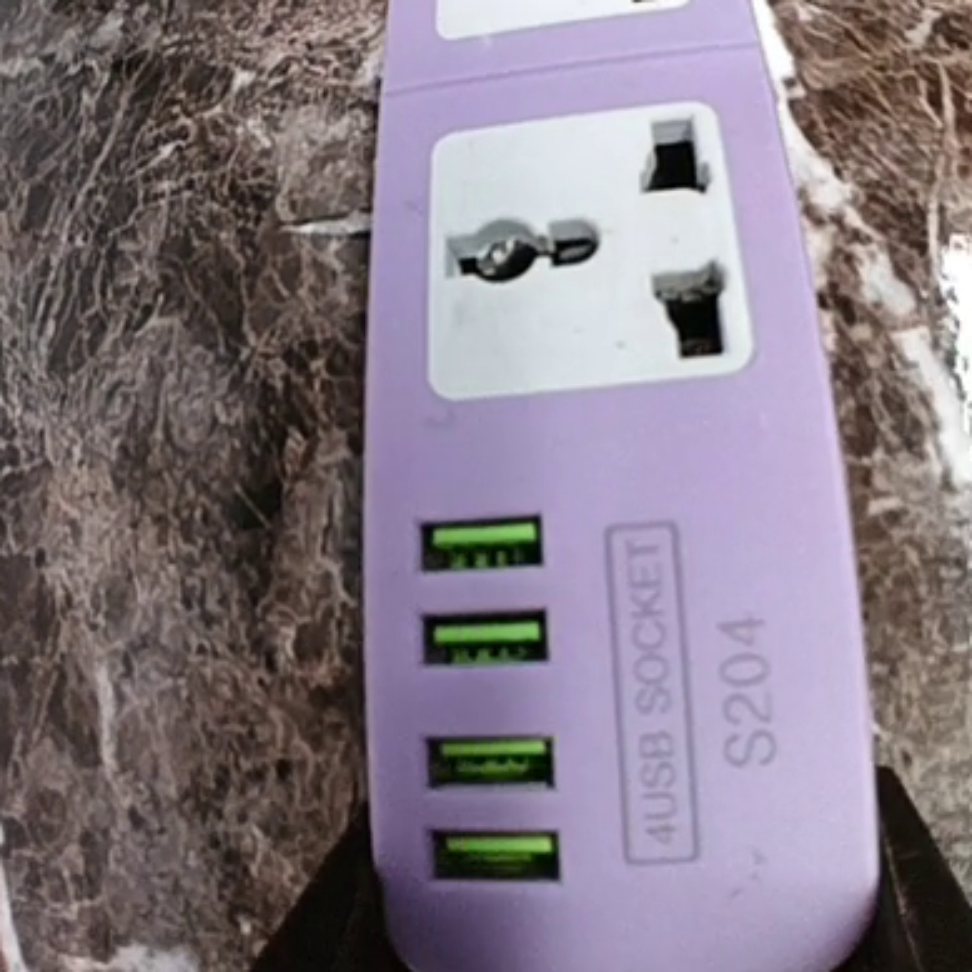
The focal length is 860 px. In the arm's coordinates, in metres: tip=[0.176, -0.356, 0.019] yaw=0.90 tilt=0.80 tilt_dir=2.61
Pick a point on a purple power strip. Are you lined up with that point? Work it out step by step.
Purple power strip: at (692, 830)
Spot straight below the gripper: (578, 839)
Gap right in the image ~ 0.014 m
Gap up in the image ~ 0.003 m
Image right, in the arm's axes = (cos(yaw), sin(yaw)) = (cos(0.90), sin(0.90)) = (0.622, 0.783)
Image up, in the arm's axes = (-sin(yaw), cos(yaw)) = (-0.783, 0.622)
Move = gap right * image right + gap up * image up = 0.014 * (0.622, 0.783) + 0.003 * (-0.783, 0.622) = (0.006, 0.013) m
Target = tip + move = (0.176, -0.356) + (0.006, 0.013) = (0.182, -0.343) m
Distance to move = sqrt(0.006**2 + 0.013**2) = 0.014 m
Lined up (within 0.02 m)? 0.014 < 0.02, so yes
